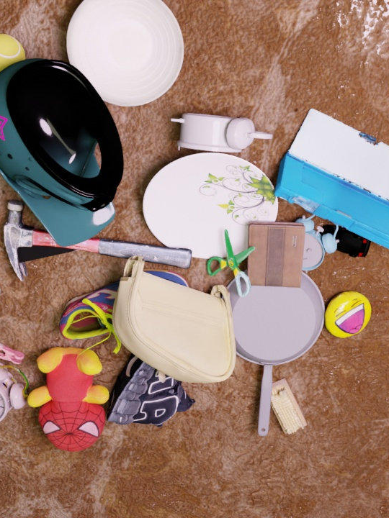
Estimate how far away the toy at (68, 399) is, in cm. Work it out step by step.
Edges: (68, 347), (68, 451)
True span across the view ≈ 19.8 cm
Apparent span = 451 − 347 = 104 px
Focal length ≈ 660 px
Depth = focal length × true span / apparent span = 660 × 19.8 / 104 = 125.7 cm
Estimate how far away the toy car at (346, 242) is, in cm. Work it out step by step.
Edges: (322, 227), (368, 250)
True span across the view ≈ 9.4 cm
Apparent span = √((368 − 322)² + (250 − 227)²) = 51 px
Depth = focal length × true span / apparent span = 660 × 9.4 / 51 = 121.6 cm
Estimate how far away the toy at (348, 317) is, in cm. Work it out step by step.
Edges: (324, 314), (371, 314)
True span across the view ≈ 8.8 cm
Apparent span = 371 − 324 = 47 px
Depth = focal length × true span / apparent span = 660 × 8.8 / 47 = 123.6 cm
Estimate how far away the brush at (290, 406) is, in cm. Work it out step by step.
Edges: (273, 382), (296, 431)
True span across the view ≈ 10.8 cm
Apparent span = √((296 − 273)² + (431 − 382)²) = 54 px
Depth = focal length × true span / apparent span = 660 × 10.8 / 54 = 132.0 cm
